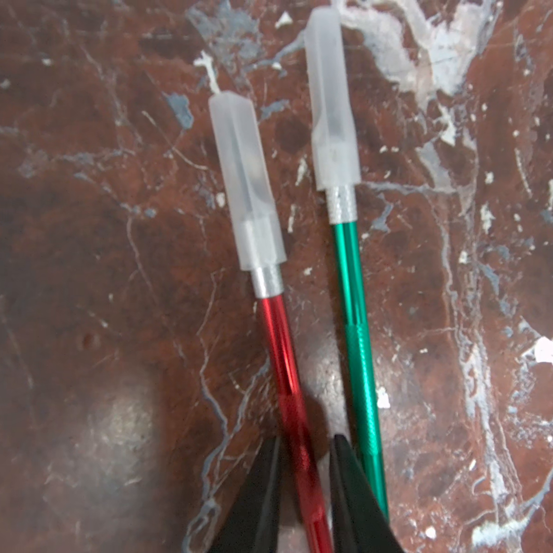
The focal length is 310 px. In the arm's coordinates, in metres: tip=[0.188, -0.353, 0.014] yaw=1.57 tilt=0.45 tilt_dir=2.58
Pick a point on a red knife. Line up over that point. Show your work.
Red knife: pixel (279, 349)
Where the gripper would land: (304, 450)
Gap right in the picture ~ -0.008 m
Gap up in the picture ~ 0.031 m
Picture right, in the arm's axes = (cos(yaw), sin(yaw)) = (cos(1.57), sin(1.57)) = (0.001, 1.000)
Picture up, in the arm's axes = (-sin(yaw), cos(yaw)) = (-1.000, 0.001)
Move = gap right * picture right + gap up * picture up = -0.008 * (0.001, 1.000) + 0.031 * (-1.000, 0.001) = (-0.031, -0.008) m
New position = tip + move = (0.188, -0.353) + (-0.031, -0.008) = (0.157, -0.361) m
Distance to move = sqrt((-0.031)**2 + (-0.008)**2) = 0.032 m
Lined up already (within 0.02 m)? 0.032 >= 0.02, so no
